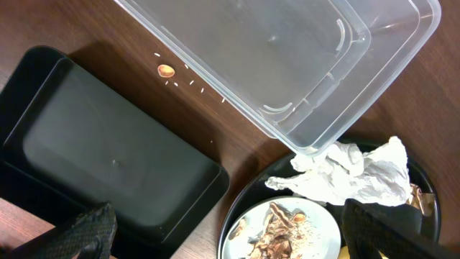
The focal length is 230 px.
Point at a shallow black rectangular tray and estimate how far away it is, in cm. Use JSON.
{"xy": [40, 93], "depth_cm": 28.7}
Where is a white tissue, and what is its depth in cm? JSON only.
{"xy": [347, 173], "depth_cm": 31.7}
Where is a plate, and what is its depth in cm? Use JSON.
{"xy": [296, 204], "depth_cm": 35.1}
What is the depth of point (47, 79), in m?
0.28
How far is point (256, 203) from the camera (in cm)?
34.6
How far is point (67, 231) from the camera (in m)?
0.07
